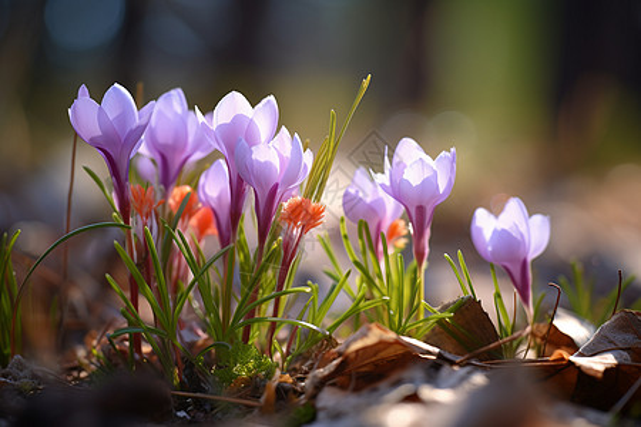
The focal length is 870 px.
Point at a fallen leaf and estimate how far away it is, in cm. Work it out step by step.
Pixel: (465, 330)
Edges: (436, 325), (497, 338)
Apparent span = √((497 − 436)² + (338 − 325)²) = 62 px
Real span ≈ 2.4 cm
Depth = focal length × real span ÷ apparent span = 870 × 2.4 ÷ 62 = 33.7 cm
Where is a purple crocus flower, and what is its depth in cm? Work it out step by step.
Pixel: (235, 131)
Edges: (232, 234), (242, 96)
Apparent span = √((242 − 232)² + (234 − 96)²) = 138 px
Real span ≈ 5.0 cm
Depth = focal length × real span ÷ apparent span = 870 × 5.0 ÷ 138 = 31.5 cm
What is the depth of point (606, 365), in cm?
30.1
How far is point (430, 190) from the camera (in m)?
0.32
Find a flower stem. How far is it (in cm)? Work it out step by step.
Pixel: (133, 285)
Edges: (127, 209), (140, 359)
Apparent span = √((140 − 127)² + (359 − 209)²) = 151 px
Real span ≈ 5.8 cm
Depth = focal length × real span ÷ apparent span = 870 × 5.8 ÷ 151 = 33.4 cm
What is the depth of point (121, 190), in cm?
32.4
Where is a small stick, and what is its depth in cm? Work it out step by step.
Pixel: (66, 246)
Edges: (60, 346), (74, 133)
Apparent span = √((74 − 60)² + (346 − 133)²) = 213 px
Real span ≈ 9.3 cm
Depth = focal length × real span ÷ apparent span = 870 × 9.3 ÷ 213 = 38.0 cm
